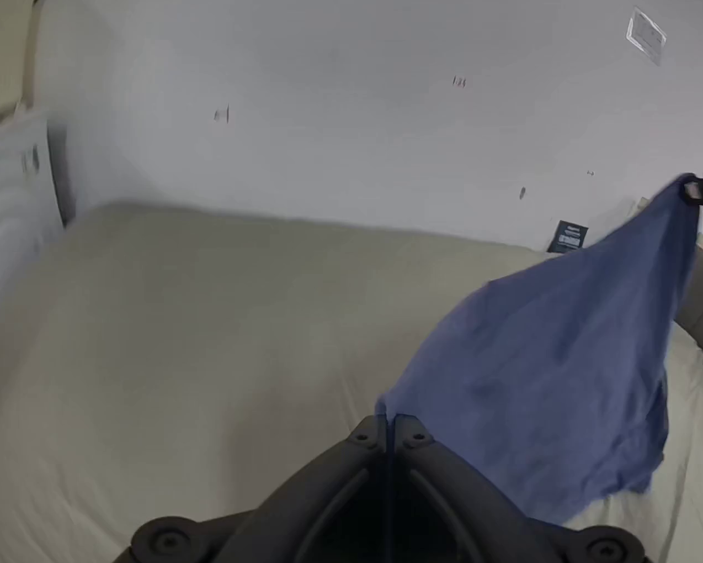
Give an estimate of the distance between point (582, 195) and point (480, 262). Report lengths in centimetres.
57.3
What distance is there between point (235, 236) and point (188, 216)? Report lengths in centimetres.
19.3
Estimate, in the real 3D scene, the distance from point (321, 88) to point (256, 137). Report lengths in centimetres.
22.5
camera to point (256, 137) distance pls
Report lengths in centimetres.
80.5
How far does point (150, 131) lie from the point of view of this shot? Report lengths in centimetres.
76.2
